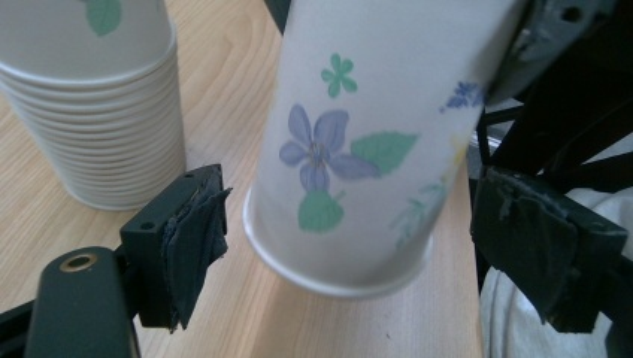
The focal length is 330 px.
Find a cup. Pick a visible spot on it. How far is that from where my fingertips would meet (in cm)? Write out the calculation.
Where the fingertips would meet: at (344, 200), depth ~ 11.4 cm
Cup: at (359, 149), depth ~ 7.8 cm
Ahead = object depth - fingertip depth = 7.8 - 11.4 = -3.6 cm
Right of the fingertips ~ 0.1 cm
Down from the fingertips ~ -1.5 cm
Distance = sqrt(ahead**2 + right**2 + down**2) = sqrt((-3.6)**2 + 0.1**2 + (-1.5)**2) = 3.9 cm
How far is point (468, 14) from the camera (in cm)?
6.2
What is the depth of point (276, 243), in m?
0.101
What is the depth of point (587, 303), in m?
0.071
